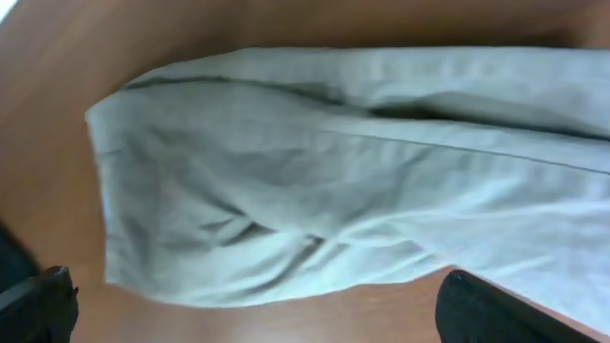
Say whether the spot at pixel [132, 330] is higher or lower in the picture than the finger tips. Lower
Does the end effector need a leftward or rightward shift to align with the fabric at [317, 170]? Right
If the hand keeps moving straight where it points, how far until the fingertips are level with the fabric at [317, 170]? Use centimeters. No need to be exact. Approximately 22 centimeters
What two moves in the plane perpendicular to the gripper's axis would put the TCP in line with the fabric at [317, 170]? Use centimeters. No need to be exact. 5 centimeters right, 9 centimeters down
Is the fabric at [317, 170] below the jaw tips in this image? No
